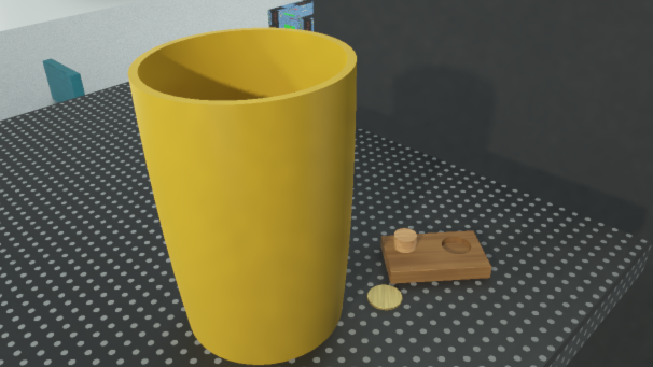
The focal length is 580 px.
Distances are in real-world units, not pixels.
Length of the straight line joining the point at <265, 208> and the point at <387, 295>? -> 15.1 centimetres.
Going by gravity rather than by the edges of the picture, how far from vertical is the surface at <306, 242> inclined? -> 3°.
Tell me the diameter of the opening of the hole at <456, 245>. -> 2.2 centimetres.
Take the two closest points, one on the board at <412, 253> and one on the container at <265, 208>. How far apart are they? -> 3.6 centimetres.
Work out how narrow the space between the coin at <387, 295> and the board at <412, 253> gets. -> 0.4 centimetres.
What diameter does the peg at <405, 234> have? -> 1.6 centimetres.
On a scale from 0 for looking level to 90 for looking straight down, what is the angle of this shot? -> 31°.
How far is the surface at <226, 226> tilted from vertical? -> 2°.
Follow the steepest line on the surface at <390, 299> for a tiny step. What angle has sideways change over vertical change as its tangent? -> 90°.
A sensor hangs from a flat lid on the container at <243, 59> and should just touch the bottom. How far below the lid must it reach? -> 17.2 centimetres.
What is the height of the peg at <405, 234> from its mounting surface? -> 1.0 centimetres.
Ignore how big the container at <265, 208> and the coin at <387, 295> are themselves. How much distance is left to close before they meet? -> 1.8 centimetres.
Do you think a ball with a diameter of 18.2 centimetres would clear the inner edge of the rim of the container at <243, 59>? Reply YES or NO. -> NO.
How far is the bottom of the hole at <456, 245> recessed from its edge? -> 0.5 centimetres.
